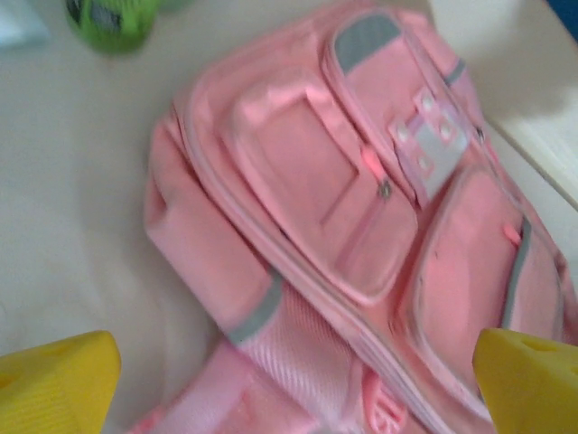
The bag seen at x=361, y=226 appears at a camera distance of 24.7 cm.
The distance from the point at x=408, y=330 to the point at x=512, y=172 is 42.5 cm.
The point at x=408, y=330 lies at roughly 23.3 cm from the camera.
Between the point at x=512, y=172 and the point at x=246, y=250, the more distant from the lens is the point at x=512, y=172.
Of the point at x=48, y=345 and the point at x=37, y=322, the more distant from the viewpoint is the point at x=37, y=322.
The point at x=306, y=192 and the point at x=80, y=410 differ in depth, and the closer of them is the point at x=80, y=410.
